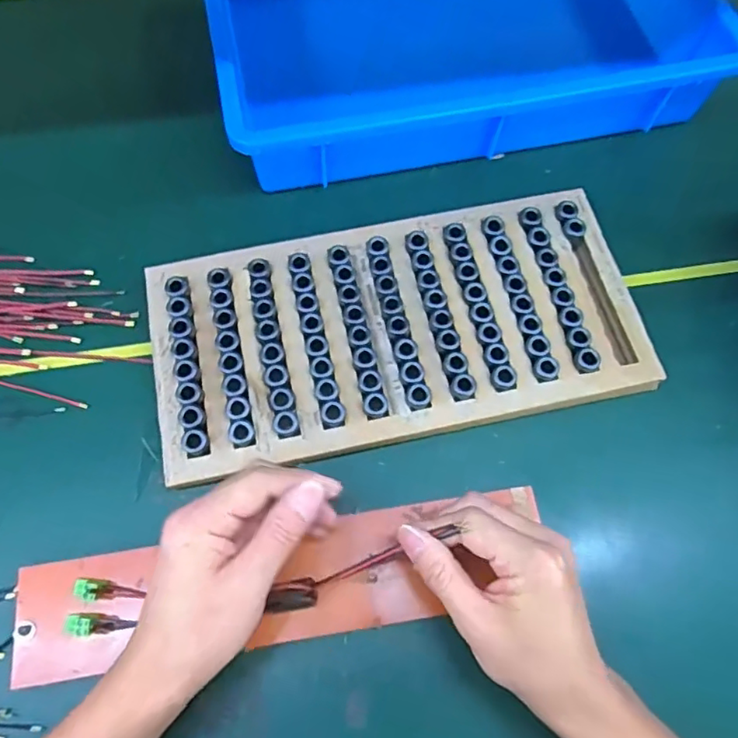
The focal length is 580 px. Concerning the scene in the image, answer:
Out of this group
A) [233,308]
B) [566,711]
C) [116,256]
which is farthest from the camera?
[116,256]

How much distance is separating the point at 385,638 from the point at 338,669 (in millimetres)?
36

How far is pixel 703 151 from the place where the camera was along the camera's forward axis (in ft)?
1.716

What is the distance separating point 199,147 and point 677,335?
42.4cm

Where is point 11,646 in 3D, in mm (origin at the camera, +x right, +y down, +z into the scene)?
(-223, 173, 360)

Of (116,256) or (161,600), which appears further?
(116,256)

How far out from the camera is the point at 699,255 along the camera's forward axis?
1.594 ft

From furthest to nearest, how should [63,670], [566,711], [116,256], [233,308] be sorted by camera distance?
1. [116,256]
2. [233,308]
3. [63,670]
4. [566,711]

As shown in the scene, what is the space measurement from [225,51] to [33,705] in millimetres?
476

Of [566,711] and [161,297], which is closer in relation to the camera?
[566,711]

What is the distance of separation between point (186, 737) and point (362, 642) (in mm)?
118

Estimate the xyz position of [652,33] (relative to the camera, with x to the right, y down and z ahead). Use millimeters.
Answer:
(260, -308, 530)

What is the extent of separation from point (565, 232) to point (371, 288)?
16.0cm

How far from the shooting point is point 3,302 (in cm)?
45.2

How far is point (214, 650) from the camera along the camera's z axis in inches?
11.73

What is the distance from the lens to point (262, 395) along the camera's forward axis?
402 mm

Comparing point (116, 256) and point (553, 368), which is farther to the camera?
point (116, 256)

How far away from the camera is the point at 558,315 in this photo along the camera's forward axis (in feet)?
1.399

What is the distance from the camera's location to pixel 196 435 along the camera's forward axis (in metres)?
0.387

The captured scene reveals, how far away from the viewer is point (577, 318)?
42.3cm

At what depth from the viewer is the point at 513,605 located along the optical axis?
0.982 ft

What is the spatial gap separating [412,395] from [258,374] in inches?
4.31

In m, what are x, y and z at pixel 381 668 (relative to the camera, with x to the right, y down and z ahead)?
(0.008, 0.190, 0.367)
